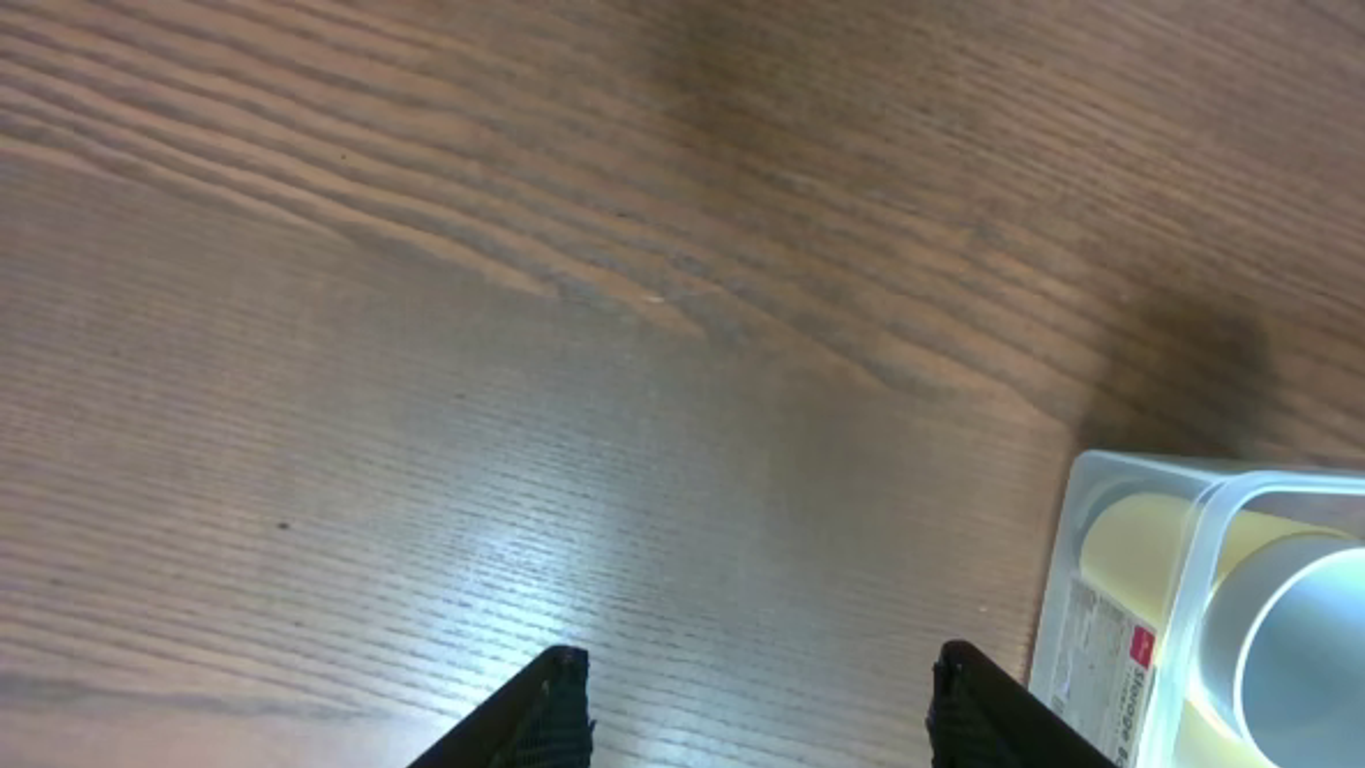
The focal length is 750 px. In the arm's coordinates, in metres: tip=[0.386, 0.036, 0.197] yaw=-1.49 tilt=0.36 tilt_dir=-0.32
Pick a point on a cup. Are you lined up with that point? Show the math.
Cup: at (1324, 660)
Spot straight below the gripper: (665, 433)
Error right in the picture ≈ 0.209 m
Error up in the picture ≈ -0.062 m
Picture right, in the arm's axes = (cos(yaw), sin(yaw)) = (cos(-1.49), sin(-1.49)) = (0.081, -0.997)
Picture up, in the arm's axes = (-sin(yaw), cos(yaw)) = (0.997, 0.081)
Move = error right × picture right + error up × picture up = 0.209 × (0.081, -0.997) + (-0.062) × (0.997, 0.081) = (-0.045, -0.213) m
Goal = tip + move = (0.386, 0.036) + (-0.045, -0.213) = (0.341, -0.177) m
Distance to move = √((-0.045)² + (-0.213)²) = 0.218 m
Lined up (within 0.02 m)? 0.218 ≥ 0.02, so no
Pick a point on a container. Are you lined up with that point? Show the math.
Container: at (1211, 508)
Spot straight below the gripper: (665, 433)
Error right in the picture ≈ 0.161 m
Error up in the picture ≈ -0.010 m
Picture right, in the arm's axes = (cos(yaw), sin(yaw)) = (cos(-1.49), sin(-1.49)) = (0.081, -0.997)
Picture up, in the arm's axes = (-sin(yaw), cos(yaw)) = (0.997, 0.081)
Move = error right × picture right + error up × picture up = 0.161 × (0.081, -0.997) + (-0.010) × (0.997, 0.081) = (0.003, -0.161) m
Goal = tip + move = (0.386, 0.036) + (0.003, -0.161) = (0.389, -0.125) m
Distance to move = √(0.003² + (-0.161)²) = 0.161 m
Lined up (within 0.02 m)? 0.161 ≥ 0.02, so no
